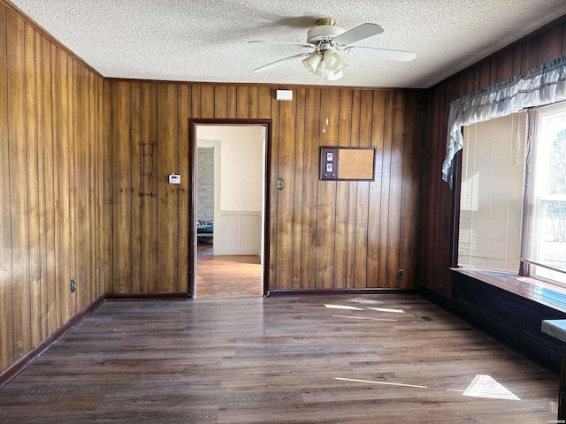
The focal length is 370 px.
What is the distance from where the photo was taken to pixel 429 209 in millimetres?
4492

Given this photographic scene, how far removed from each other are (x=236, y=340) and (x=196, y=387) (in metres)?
0.78

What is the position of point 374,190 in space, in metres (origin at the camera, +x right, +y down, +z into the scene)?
(1.14, -0.27, 4.63)

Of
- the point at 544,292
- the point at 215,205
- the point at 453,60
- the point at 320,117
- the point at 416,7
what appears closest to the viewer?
the point at 416,7

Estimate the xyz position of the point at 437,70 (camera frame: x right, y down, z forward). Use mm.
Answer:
(1591, -1463, 3834)

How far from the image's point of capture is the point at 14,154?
2.54 metres

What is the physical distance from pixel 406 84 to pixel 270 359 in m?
3.43

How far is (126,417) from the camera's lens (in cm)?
214

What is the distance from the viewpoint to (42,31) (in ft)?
9.52

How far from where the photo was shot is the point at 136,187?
4.36 meters

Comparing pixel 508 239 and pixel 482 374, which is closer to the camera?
pixel 482 374

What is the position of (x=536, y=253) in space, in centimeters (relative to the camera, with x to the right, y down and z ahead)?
(220, 37, 323)

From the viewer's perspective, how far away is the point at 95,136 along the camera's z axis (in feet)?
13.1

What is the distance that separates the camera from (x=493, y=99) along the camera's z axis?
325cm

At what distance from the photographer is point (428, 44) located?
3.14m

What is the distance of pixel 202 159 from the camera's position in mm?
8922

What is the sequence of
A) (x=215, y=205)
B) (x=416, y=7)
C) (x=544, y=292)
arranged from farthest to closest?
(x=215, y=205), (x=544, y=292), (x=416, y=7)

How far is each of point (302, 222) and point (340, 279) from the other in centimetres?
88

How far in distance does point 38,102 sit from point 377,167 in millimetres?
3525

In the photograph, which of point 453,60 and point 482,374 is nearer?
point 482,374

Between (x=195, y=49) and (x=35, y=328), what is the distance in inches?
104

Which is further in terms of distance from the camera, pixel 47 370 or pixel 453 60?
pixel 453 60

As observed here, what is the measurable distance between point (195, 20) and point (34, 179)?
170 cm
